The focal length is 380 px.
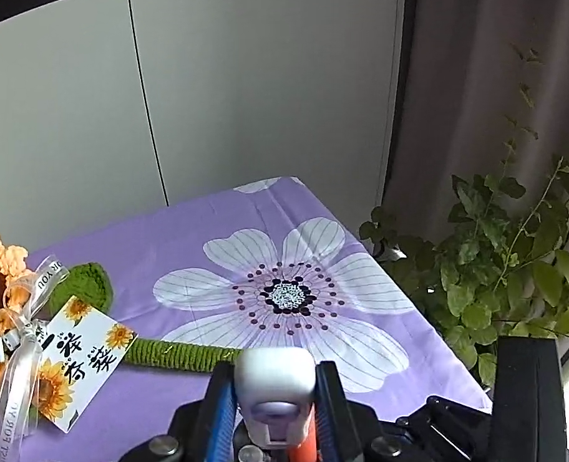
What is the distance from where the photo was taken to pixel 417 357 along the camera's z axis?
0.317 metres

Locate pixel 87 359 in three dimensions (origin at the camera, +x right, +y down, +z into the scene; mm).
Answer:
(-169, 106, 282)

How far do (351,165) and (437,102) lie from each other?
256mm

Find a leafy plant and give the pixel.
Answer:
(515, 269)

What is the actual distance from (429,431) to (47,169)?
2.186 ft

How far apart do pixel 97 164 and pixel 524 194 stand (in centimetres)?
74.0

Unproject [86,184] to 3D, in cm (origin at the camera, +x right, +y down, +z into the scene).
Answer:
(-35.5, -9.3, 62.3)

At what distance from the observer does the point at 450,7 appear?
2.113 ft

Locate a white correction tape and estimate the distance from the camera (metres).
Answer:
(276, 393), 0.107 metres

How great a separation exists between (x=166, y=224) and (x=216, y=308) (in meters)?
0.161

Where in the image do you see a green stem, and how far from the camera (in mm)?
(178,355), 297 mm

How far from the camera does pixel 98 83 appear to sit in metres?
0.538

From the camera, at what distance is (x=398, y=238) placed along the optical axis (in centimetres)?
71.2

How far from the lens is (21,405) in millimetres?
229

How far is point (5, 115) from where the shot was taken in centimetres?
47.8

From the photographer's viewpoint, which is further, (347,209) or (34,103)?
(347,209)

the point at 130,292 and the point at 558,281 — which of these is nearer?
the point at 130,292

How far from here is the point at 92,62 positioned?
0.513 metres

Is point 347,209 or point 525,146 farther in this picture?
point 347,209

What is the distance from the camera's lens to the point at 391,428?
7.88 inches

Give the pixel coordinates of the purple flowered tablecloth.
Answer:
(289, 244)
